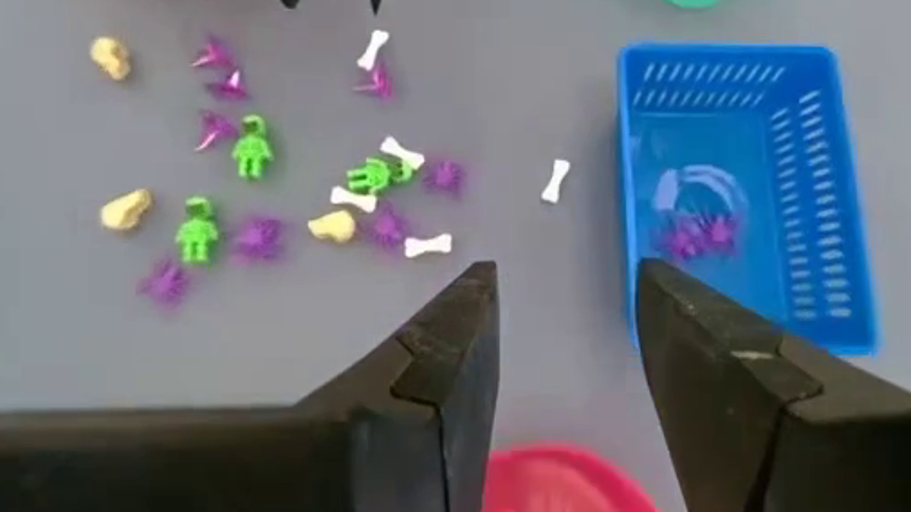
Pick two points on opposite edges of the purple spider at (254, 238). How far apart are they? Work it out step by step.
Actual size ≈ 2.4 cm
Edge pixels: (233, 238), (280, 238)
Apparent size = 280 − 233 = 47 px
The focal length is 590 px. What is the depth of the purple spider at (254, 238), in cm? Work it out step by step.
Depth = focal length × actual size ÷ apparent size = 590 × 2.4 ÷ 47 = 30.1 cm
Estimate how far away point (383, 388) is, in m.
0.061
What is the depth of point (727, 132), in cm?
34.2
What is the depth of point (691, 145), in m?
0.339
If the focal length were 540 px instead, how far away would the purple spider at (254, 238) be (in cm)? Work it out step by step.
Depth = focal length × actual size ÷ apparent size = 540 × 2.4 ÷ 47 = 27.6 cm
